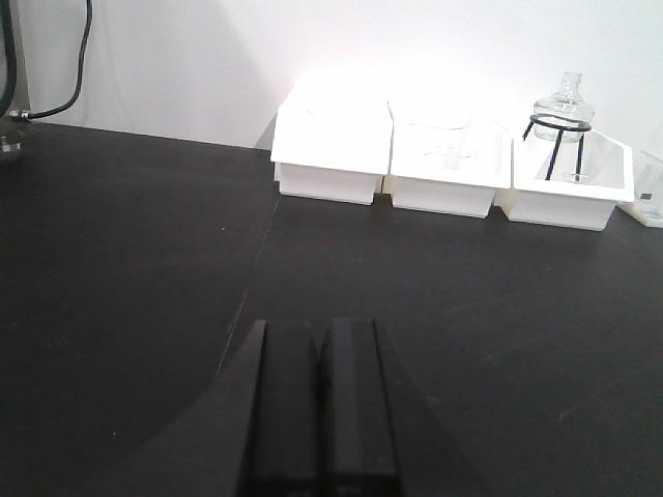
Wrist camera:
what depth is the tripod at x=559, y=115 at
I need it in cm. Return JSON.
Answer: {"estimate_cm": 68.5}
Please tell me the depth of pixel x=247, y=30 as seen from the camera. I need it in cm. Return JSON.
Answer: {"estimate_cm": 80.9}
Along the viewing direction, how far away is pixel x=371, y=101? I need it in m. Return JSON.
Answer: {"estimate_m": 0.840}
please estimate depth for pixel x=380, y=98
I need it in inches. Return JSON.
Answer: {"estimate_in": 33.4}
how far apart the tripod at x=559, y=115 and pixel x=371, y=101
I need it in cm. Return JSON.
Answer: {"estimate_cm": 28.6}
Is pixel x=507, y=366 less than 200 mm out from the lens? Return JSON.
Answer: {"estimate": false}
